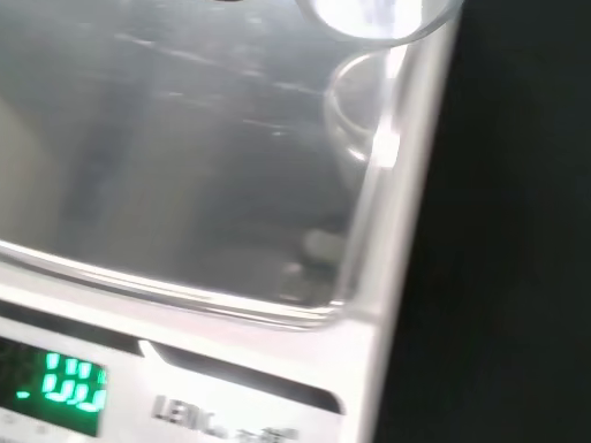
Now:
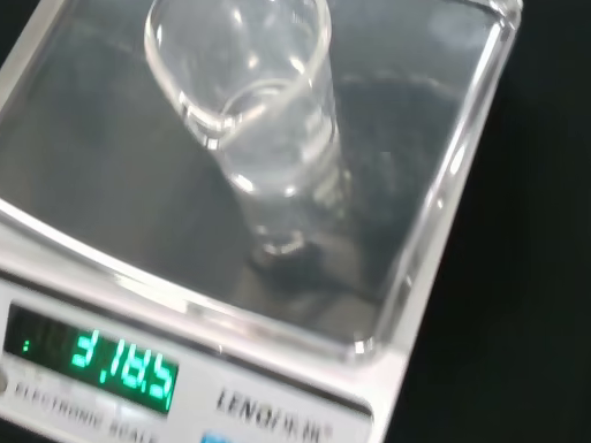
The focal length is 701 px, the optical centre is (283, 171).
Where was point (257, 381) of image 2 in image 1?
[202, 379]
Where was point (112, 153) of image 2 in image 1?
[16, 124]
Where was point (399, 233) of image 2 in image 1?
[356, 179]
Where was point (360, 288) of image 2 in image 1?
[313, 247]
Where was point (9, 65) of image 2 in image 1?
out of view
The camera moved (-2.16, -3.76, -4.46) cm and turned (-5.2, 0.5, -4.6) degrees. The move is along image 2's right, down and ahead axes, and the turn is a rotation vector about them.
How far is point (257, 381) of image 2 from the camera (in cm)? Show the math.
In image 1: (202, 379)
Lens distortion: small
With the camera's turn undone = (202, 379) rotated by (5.2, -0.5, 4.6) degrees = (184, 304)
Shift in y = 304 - 381 = -77 px
Pixels from centre = 304 - 171 = 133 px
Depth = (focal length · move down - pixels from centre · move ahead) / shift = (701 · (-3.76) - 133 · (-4.46)) / (-77) = (-2635.76 - (-593.18)) / (-77) = -2042.58 / (-77) = 26.5 cm
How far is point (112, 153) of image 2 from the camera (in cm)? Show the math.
In image 1: (16, 124)
Lens distortion: small
With the camera's turn undone = (16, 124) rotated by (5.2, -0.5, 4.6) degrees = (13, 37)
Shift in y = 37 - 153 = -116 px
Pixels from centre = 37 - 171 = -134 px
Depth = (focal length · move down - pixels from centre · move ahead) / shift = (701 · (-3.76) - (-134) · (-4.46)) / (-116) = (-2635.76 - 597.64) / (-116) = -3233.4 / (-116) = 27.9 cm
